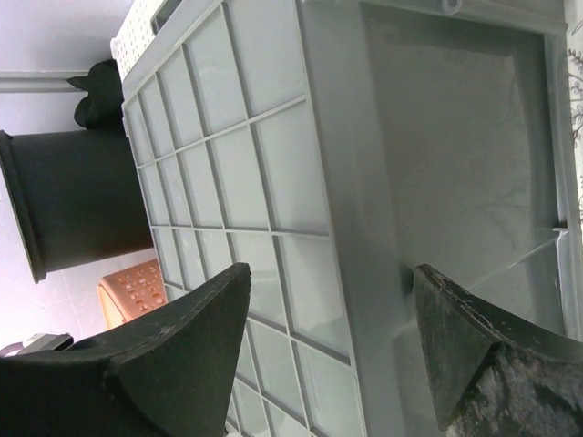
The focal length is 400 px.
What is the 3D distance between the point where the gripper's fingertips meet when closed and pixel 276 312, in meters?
0.047

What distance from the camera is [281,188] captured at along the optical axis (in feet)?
0.504

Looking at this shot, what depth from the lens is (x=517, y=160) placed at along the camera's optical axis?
181 mm

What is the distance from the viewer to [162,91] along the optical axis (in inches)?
9.41

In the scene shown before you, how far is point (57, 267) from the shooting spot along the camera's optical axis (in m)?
0.608

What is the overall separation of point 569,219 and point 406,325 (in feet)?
0.436

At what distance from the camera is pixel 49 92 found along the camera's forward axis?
0.766 metres

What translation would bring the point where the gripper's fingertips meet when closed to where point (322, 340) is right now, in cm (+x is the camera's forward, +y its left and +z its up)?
(0.8, 0.3, -2.9)

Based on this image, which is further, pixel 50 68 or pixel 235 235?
pixel 50 68

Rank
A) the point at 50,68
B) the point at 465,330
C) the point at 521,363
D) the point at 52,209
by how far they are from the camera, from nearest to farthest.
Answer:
the point at 521,363 < the point at 465,330 < the point at 52,209 < the point at 50,68

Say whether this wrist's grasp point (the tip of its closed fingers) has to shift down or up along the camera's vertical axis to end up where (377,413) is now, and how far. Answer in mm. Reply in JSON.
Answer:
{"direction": "down", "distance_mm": 53}

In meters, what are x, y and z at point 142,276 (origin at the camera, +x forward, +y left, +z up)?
(0.643, 0.231, -0.091)

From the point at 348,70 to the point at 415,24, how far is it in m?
0.037

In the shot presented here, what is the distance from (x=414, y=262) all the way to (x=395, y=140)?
0.154 ft

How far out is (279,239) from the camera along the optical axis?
0.543 ft

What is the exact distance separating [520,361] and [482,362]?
16mm

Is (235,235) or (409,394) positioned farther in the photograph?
(235,235)

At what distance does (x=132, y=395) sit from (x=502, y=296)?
6.81 inches

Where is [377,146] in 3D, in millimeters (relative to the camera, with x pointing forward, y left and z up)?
(135, -30, 25)

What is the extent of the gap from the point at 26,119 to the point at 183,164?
668mm

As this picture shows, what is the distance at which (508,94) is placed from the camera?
17.3 centimetres

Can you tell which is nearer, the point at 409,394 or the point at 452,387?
the point at 452,387

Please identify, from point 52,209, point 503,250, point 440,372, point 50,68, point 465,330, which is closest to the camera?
point 465,330

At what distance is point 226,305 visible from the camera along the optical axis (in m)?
0.120

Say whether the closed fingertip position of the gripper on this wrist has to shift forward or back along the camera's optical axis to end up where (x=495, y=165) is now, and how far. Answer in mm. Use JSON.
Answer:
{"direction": "forward", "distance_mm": 22}

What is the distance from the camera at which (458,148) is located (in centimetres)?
15.7

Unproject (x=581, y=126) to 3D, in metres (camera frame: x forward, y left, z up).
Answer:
(0.201, -0.160, 0.051)
